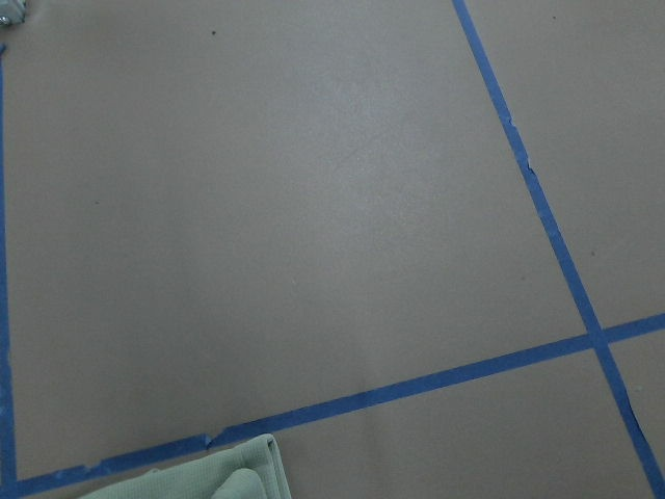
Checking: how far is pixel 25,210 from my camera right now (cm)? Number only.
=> 36.1
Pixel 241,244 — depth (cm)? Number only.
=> 35.0
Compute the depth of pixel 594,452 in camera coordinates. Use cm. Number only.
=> 30.2
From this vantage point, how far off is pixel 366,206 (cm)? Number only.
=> 35.9
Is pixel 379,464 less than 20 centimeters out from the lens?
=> No
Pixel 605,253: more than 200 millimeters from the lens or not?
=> Yes
